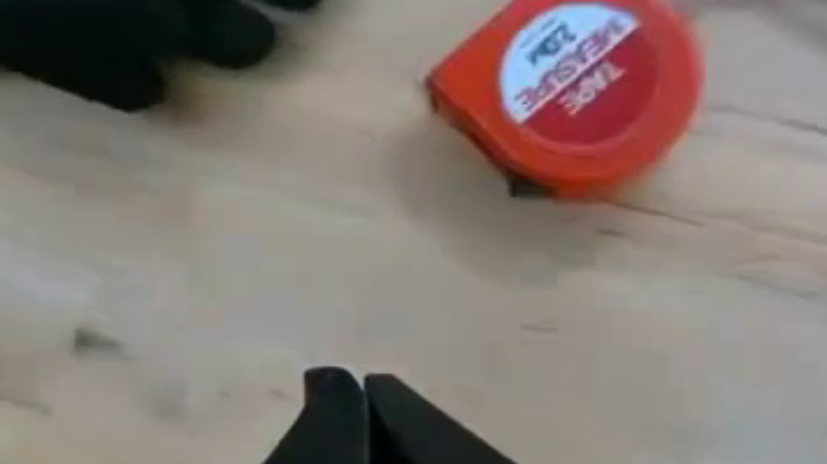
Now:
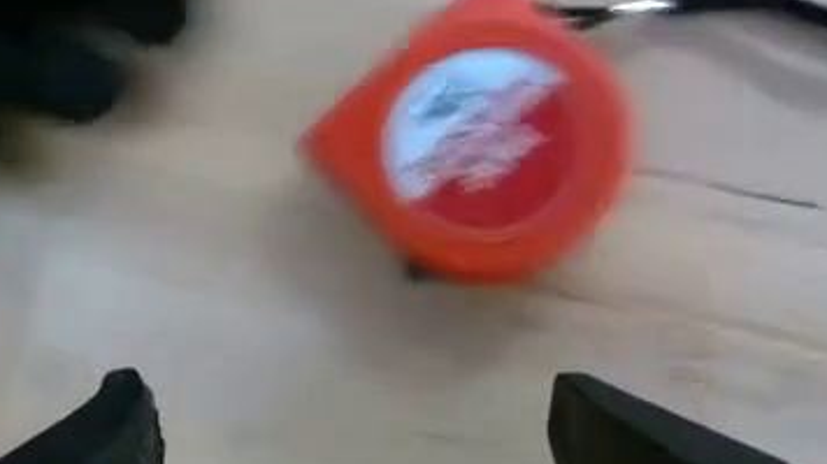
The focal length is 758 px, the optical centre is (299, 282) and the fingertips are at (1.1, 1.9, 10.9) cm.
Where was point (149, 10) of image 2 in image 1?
out of view
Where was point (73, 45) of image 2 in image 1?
[240, 4]
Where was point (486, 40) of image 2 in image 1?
out of view
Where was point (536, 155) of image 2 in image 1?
[622, 87]
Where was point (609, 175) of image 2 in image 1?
[684, 106]
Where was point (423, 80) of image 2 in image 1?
[532, 27]
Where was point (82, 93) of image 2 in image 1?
[246, 43]
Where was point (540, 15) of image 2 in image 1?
out of view
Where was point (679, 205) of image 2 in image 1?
[742, 135]
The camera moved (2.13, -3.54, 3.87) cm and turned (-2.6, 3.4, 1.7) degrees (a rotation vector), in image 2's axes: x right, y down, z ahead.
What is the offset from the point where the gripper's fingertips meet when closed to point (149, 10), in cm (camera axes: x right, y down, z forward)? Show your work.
In image 1: out of view, so can't triangulate
Depth: about 18.4 cm
Right of the camera = (x - centre x) * depth / focal length = (149 - 299) * 18.4 / 758 = -3.6 cm
Down from the camera = (y - centre y) * depth / focal length = (10 - 282) * 18.4 / 758 = -6.6 cm
From the fingertips = (right, down, depth) - fingertips = (-3.6, -6.6, 18.4) - (1.1, 1.9, 10.9) = (-4.7, -8.5, 7.5) cm
Between the fingers? no
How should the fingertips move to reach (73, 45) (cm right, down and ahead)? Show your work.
In image 1: (240, 4)
Lens distortion: small
Without the rotation = (240, 4) rotated by (2.6, -3.4, -1.7) degrees = (184, -35)
Shift in x = 184 - 73 = 111 px
Pixels from centre = 184 - 299 = -115 px
Depth = (focal length * move right - pixels from centre * move ahead) / shift = (758 * 2.13 - (-115) * 3.87) / 111 = (1614.54 - (-445.05)) / 111 = 2059.59 / 111 = 18.6 cm
Right of the camera = (x - centre x) * depth / focal length = (73 - 299) * 18.6 / 758 = -5.5 cm
Down from the camera = (y - centre y) * depth / focal length = (45 - 282) * 18.6 / 758 = -5.8 cm
From the fingertips = (right, down, depth) - fingertips = (-5.5, -5.8, 18.6) - (1.1, 1.9, 10.9) = (-6.6, -7.7, 7.7) cm
Between the fingers? no
